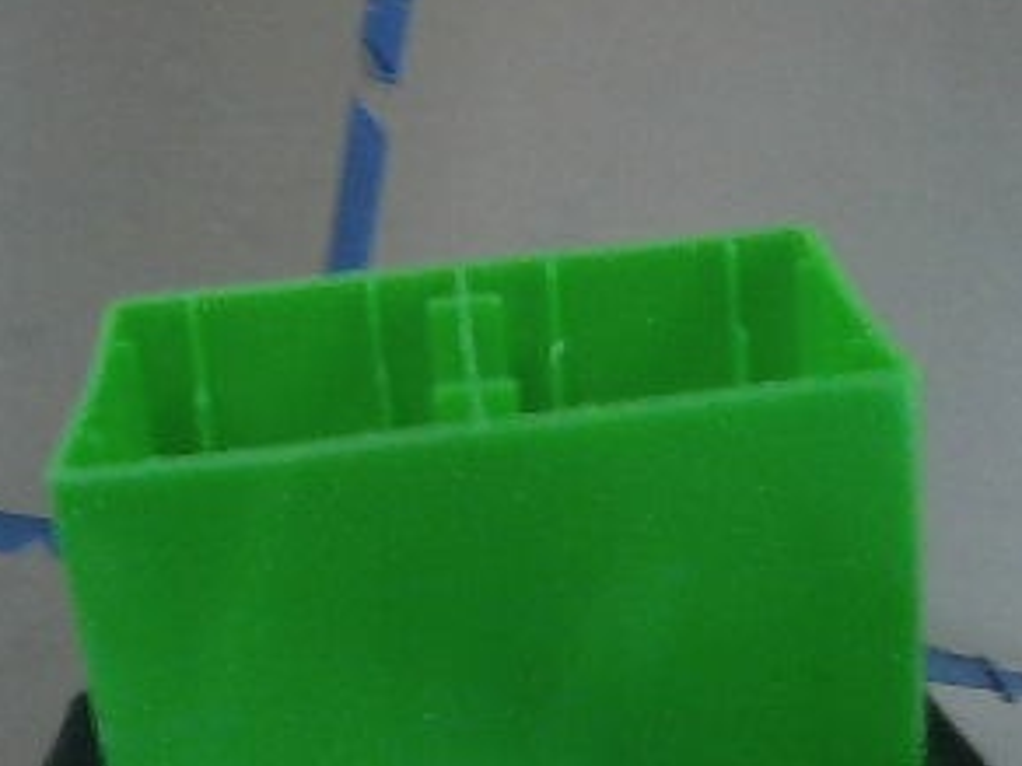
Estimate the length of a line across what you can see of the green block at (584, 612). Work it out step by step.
True size ≈ 6.0 cm
Opposite edges: (89, 662), (918, 580)
Size in the image = √((918 - 89)² + (662 - 580)²) = 833 px
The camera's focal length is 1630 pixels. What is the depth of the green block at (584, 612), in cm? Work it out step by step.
Distance = focal length × true size / size in the image = 1630 × 6.0 / 833 = 11.7 cm
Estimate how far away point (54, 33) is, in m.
0.36
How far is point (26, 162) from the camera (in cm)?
36.3
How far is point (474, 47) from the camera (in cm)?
36.3
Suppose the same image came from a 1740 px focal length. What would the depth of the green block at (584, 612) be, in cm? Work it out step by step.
Distance = focal length × true size / size in the image = 1740 × 6.0 / 833 = 12.5 cm
